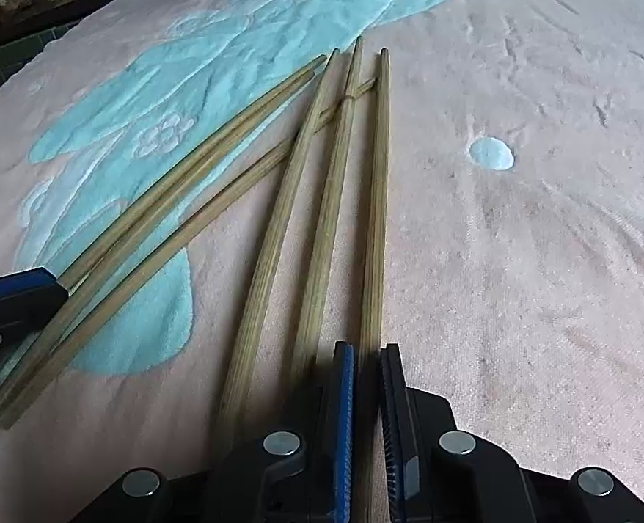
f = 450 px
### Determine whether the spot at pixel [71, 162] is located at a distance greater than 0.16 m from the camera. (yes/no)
yes

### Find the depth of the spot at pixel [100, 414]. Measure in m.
0.137

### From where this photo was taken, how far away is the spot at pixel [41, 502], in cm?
11.8

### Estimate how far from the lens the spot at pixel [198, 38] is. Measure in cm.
31.9

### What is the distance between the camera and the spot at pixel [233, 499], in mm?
66

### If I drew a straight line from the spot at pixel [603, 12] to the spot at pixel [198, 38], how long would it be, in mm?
318

